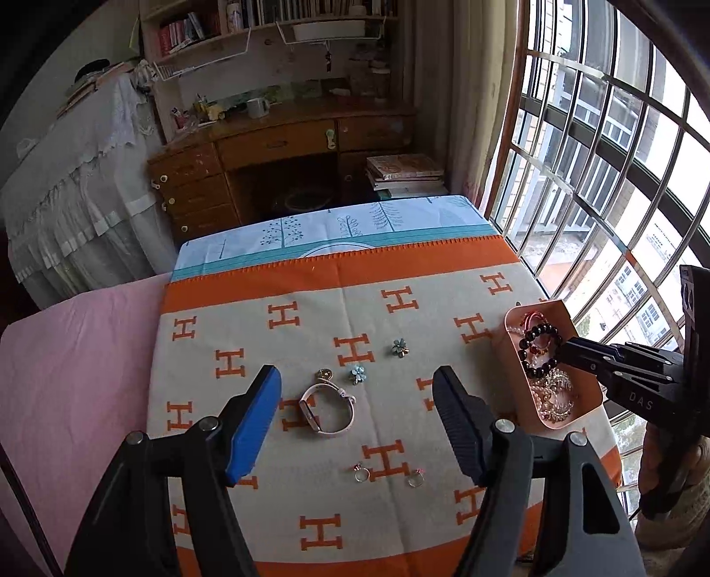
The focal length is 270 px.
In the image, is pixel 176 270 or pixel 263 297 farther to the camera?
pixel 176 270

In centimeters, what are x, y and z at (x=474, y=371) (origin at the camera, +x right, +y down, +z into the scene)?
(15.9, 9.2, 32.6)

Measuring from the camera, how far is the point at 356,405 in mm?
308

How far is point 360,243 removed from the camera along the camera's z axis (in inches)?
19.01

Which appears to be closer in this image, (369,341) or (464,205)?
(369,341)

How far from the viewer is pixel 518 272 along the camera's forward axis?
0.428 m

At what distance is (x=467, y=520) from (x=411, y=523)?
0.217 feet

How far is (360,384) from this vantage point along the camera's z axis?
12.79 inches

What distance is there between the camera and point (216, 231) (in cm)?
119.2

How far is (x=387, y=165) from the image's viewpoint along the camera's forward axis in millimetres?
893

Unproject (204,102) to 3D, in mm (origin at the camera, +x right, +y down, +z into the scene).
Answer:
(-809, -1084, 1023)

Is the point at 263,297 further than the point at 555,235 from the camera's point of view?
No

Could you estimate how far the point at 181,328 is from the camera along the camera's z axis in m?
0.381

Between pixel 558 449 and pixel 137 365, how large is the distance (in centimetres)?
70.7

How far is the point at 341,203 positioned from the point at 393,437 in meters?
1.120

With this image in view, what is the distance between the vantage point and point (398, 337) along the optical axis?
363mm

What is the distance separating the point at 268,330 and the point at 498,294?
363mm
